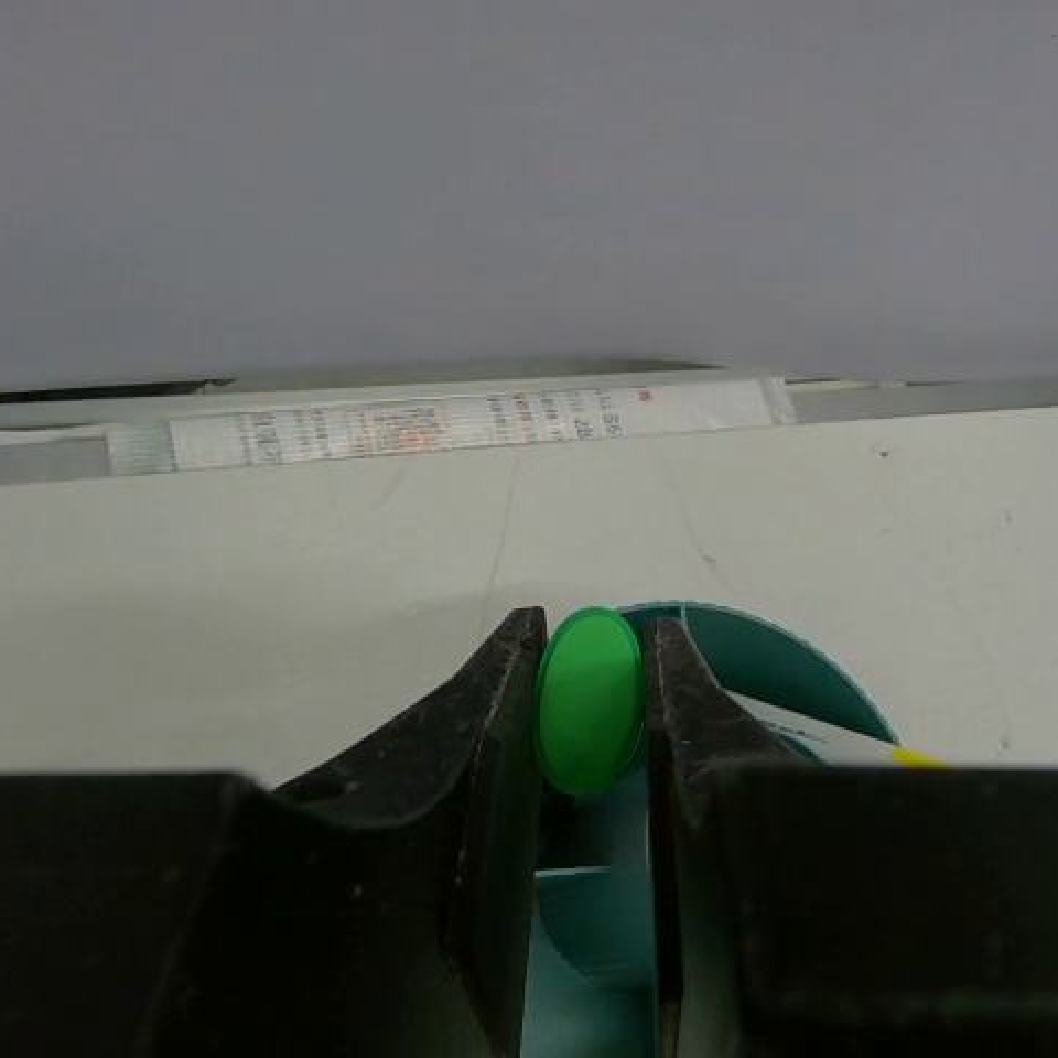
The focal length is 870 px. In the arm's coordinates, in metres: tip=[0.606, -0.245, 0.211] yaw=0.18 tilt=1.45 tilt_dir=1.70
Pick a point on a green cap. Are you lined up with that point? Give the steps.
Green cap: at (589, 673)
Spot straight below the gripper: (598, 634)
Offset right in the picture ≈ -0.005 m
Offset up in the picture ≈ -0.012 m
Picture right, in the arm's axes = (cos(yaw), sin(yaw)) = (cos(0.18), sin(0.18)) = (0.984, 0.179)
Picture up, in the arm's axes = (-sin(yaw), cos(yaw)) = (-0.179, 0.984)
Move = offset right * picture right + offset up * picture up = -0.005 * (0.984, 0.179) + (-0.012) * (-0.179, 0.984) = (-0.003, -0.013) m
Goal = tip + move = (0.606, -0.245) + (-0.003, -0.013) = (0.603, -0.258) m
Length of the move = sqrt((-0.003)^2 + (-0.013)^2) = 0.013 m
Lined up (within 0.02 m)? 0.013 < 0.02, so yes
